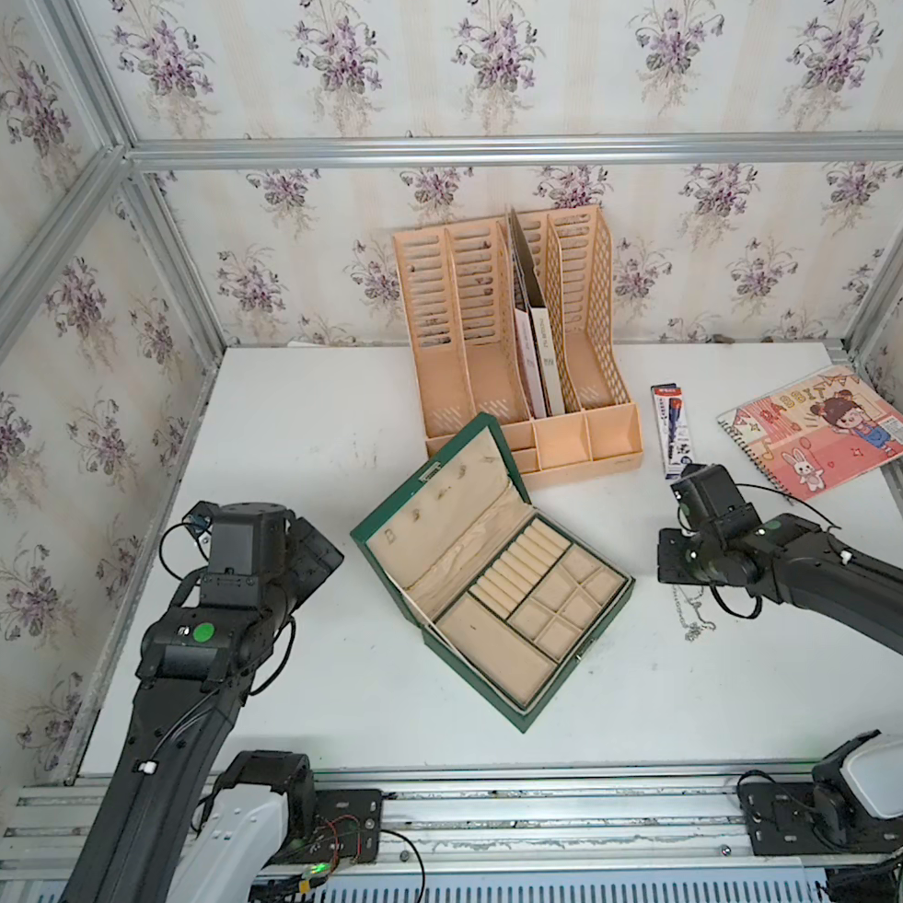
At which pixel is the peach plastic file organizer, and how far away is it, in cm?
(458, 289), 113.1 cm
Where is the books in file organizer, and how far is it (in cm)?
(538, 344), 90.2 cm
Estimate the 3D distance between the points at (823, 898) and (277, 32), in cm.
120.0
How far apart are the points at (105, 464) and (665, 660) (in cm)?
81.4
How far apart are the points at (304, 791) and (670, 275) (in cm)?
93.2
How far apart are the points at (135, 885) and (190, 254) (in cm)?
94.6
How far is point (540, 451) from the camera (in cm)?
102.0
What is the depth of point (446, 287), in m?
1.110
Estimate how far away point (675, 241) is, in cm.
112.1
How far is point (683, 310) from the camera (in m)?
1.224
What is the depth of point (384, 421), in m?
1.107
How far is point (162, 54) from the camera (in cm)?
88.2
